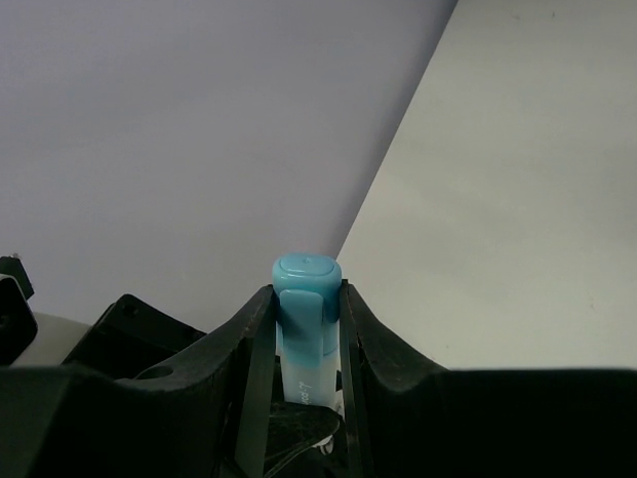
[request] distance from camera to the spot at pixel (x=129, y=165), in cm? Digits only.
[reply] 50.8
